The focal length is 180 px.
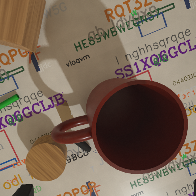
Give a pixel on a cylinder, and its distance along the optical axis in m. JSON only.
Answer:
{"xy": [46, 159], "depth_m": 0.189}

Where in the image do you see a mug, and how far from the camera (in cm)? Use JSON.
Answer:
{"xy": [130, 125], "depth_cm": 22.0}

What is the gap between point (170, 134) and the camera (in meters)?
0.16

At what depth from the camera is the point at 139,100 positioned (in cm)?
21.7

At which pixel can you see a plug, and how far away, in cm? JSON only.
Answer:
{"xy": [84, 146], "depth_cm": 21.1}

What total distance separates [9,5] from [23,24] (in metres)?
0.02

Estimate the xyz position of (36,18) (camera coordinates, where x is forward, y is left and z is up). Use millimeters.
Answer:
(173, 60, 78)

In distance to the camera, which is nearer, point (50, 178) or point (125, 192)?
point (50, 178)

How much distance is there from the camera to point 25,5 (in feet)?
0.47

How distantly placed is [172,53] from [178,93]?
48 millimetres

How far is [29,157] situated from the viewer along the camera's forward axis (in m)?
0.19

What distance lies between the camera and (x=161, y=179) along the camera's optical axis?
0.781ft

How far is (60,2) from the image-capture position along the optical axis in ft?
0.65

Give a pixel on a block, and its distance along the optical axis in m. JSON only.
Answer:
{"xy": [1, 17], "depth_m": 0.141}

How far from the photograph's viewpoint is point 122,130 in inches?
8.65

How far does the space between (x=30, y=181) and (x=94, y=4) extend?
8.77 inches

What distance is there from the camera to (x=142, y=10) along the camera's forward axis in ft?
0.69

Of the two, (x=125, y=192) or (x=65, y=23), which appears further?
(x=125, y=192)

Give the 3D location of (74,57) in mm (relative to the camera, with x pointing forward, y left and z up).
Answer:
(206, 27, 46)

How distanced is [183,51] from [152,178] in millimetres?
160
